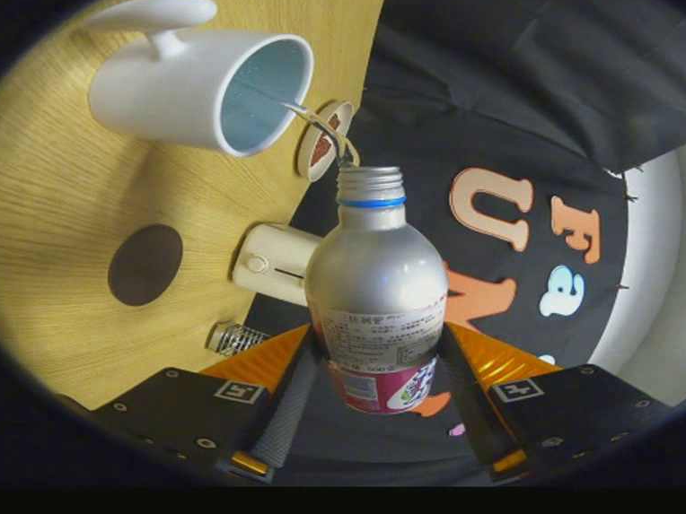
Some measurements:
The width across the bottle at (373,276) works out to 6 cm.
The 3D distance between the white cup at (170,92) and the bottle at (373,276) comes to 12 cm.
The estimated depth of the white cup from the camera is 9 cm.
